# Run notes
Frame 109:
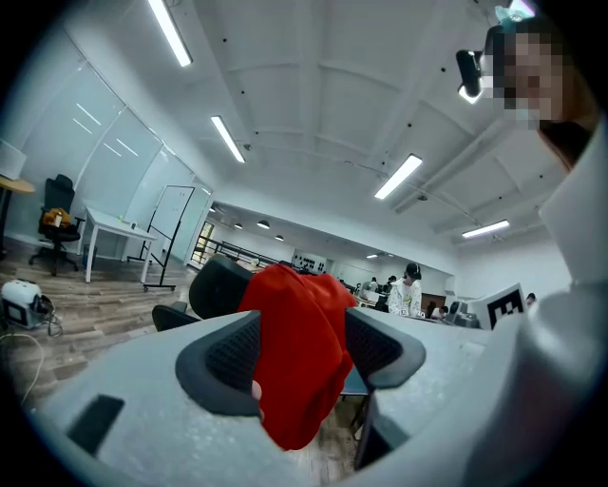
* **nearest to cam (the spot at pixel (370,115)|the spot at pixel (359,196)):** The spot at pixel (370,115)
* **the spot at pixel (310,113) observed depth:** 2.3 m
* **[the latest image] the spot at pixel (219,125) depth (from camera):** 1.9 m
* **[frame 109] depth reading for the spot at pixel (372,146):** 2.6 m
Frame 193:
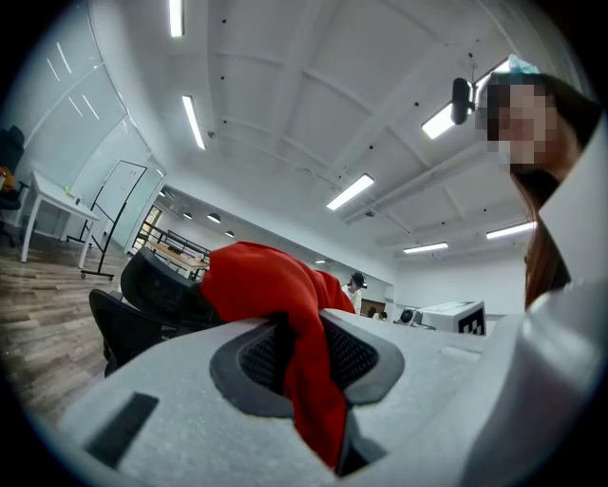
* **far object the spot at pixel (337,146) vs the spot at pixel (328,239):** The spot at pixel (328,239)
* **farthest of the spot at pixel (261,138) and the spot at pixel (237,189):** The spot at pixel (237,189)
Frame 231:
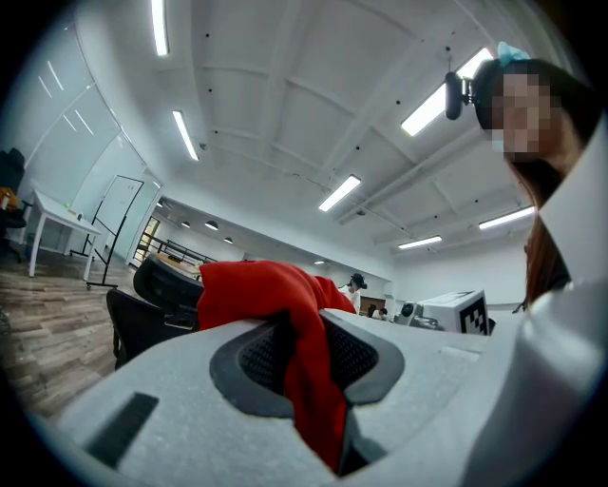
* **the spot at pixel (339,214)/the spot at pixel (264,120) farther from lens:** The spot at pixel (339,214)
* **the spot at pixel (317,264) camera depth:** 6.4 m
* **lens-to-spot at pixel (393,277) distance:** 5.1 m
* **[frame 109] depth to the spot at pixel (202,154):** 3.0 m
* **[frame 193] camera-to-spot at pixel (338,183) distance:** 3.3 m
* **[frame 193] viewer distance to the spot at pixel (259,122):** 2.5 m
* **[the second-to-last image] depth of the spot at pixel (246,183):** 3.9 m
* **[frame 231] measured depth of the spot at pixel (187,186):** 3.5 m
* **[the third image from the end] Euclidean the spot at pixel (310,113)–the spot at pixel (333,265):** 4.7 m
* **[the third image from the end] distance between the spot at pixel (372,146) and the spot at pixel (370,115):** 0.7 m
